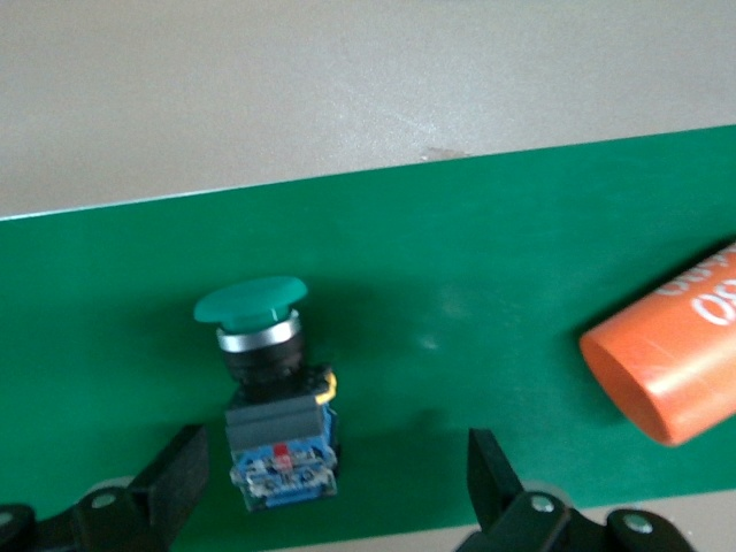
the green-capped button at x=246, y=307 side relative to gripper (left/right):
left
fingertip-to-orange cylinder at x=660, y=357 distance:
115 mm
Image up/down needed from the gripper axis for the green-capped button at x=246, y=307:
up
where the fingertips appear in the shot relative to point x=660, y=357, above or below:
below
